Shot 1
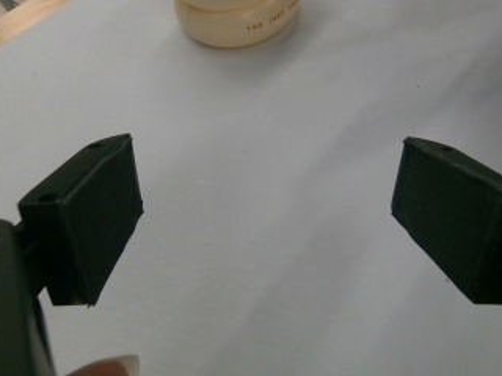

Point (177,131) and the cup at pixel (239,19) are 9.0 cm apart.
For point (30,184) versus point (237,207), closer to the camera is point (237,207).
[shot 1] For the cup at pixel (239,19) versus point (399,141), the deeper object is the cup at pixel (239,19).
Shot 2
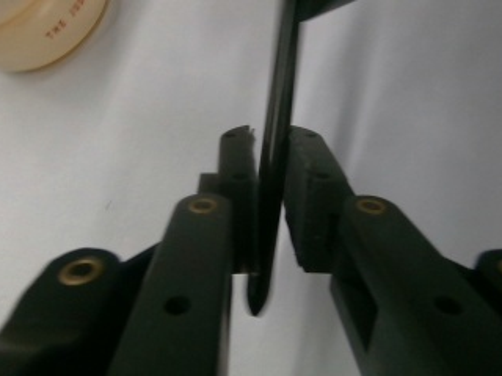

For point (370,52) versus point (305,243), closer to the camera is point (305,243).
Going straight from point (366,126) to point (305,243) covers 7.8 cm.
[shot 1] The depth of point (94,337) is 17.5 cm.
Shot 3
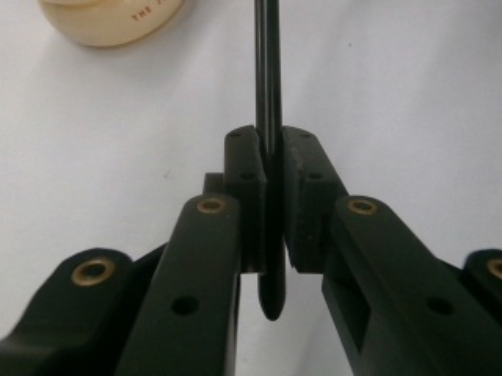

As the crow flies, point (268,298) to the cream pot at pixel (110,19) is 18.0 cm.
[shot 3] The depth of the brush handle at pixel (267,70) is 11.9 cm.
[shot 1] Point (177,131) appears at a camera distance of 23.7 cm.
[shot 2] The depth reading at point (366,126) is 14.4 cm.
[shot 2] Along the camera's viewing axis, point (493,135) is 13.0 cm out.
